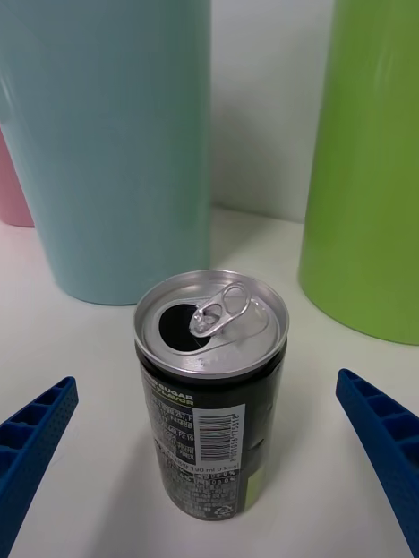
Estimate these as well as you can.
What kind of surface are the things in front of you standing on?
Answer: They are standing on a smooth white surface.
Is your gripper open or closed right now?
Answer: It is open.
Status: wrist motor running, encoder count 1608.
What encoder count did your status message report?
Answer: The reported encoder count was 1608.
Which sits closer to the camera, the white tabletop near x=92, y=344 or the aluminum can near x=211, y=398, in this frame? Use a full sentence.
Answer: Looking at the white tabletop near x=92, y=344 and the aluminum can near x=211, y=398, what sits nearer the lens is the aluminum can.
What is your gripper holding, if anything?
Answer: Nothing.
Tell me the distance between the lime green bin near x=374, y=156 and the aluminum can near x=211, y=398. Use cm. Use a full sentence.
Answer: The distance from the lime green bin near x=374, y=156 to the aluminum can near x=211, y=398 is 16.6 centimetres.
